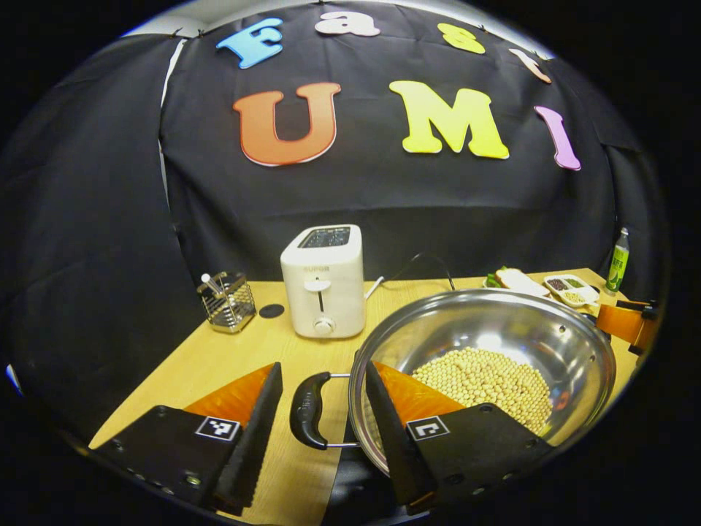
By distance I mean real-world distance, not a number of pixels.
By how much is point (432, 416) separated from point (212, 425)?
0.087m

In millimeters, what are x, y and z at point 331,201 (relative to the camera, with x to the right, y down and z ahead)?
(-45, -177, 570)

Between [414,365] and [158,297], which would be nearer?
[414,365]

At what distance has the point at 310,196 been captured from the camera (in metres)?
0.563

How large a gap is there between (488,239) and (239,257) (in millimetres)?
729

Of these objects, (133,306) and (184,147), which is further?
(184,147)

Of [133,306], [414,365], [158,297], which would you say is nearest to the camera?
[414,365]

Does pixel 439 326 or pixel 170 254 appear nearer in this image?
pixel 439 326

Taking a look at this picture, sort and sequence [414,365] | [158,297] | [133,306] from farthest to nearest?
[158,297]
[133,306]
[414,365]

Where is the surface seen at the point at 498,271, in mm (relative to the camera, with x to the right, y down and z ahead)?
(345, 20, 463)

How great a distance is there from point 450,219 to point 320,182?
1.194ft

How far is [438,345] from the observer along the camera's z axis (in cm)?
23.5

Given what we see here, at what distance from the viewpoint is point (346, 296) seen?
31.8 centimetres

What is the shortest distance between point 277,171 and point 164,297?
20.09 inches

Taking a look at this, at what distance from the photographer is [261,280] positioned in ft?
2.061

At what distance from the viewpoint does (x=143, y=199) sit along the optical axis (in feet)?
1.411

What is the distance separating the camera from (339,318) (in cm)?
32.9

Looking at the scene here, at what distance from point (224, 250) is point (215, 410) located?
2.027 feet

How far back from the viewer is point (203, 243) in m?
0.580

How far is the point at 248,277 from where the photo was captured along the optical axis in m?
0.629

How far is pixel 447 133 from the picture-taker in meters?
0.515

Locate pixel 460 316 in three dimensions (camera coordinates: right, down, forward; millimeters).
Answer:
(128, 69, 242)

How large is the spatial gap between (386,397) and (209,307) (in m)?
0.346
